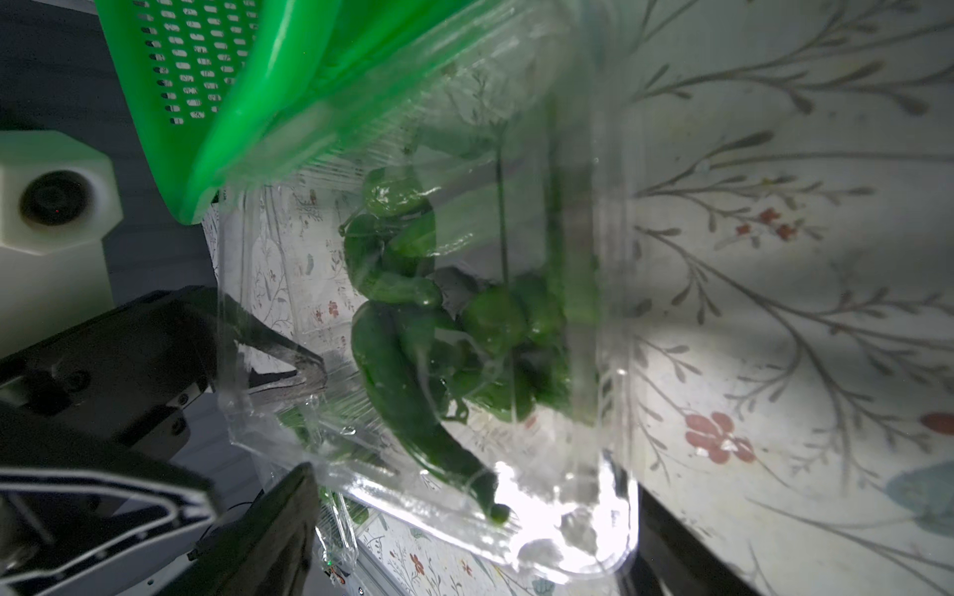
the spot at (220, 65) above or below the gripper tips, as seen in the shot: Above
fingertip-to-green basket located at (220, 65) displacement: Left by 0.168 m, up by 0.116 m and forward by 0.206 m
